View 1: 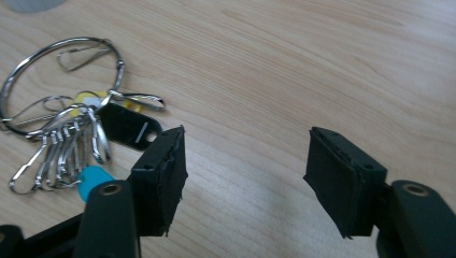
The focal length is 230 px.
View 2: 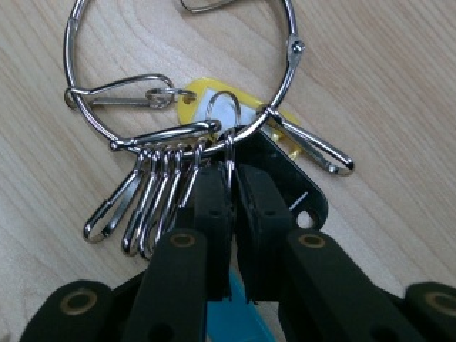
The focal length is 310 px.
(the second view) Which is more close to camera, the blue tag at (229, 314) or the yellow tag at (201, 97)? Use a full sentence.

Between the blue tag at (229, 314) and the yellow tag at (201, 97), the one that comes first in depth is the blue tag.

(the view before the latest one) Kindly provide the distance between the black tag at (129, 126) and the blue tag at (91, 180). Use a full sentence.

The segment joining the black tag at (129, 126) and the blue tag at (91, 180) has a length of 37mm.

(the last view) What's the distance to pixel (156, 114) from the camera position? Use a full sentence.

Pixel (156, 114) sits 112mm from the camera.

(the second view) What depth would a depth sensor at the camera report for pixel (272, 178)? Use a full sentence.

The camera is separated from pixel (272, 178) by 95mm.

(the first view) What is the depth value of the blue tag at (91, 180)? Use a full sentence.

The z-distance from the camera to the blue tag at (91, 180) is 129mm.

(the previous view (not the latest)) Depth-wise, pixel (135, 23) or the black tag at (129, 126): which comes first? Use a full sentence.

Between the black tag at (129, 126) and pixel (135, 23), the nearer to the camera turns out to be the black tag at (129, 126).

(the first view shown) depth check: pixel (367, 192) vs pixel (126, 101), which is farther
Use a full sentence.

Looking at pixel (367, 192) and pixel (126, 101), the one further back is pixel (126, 101).

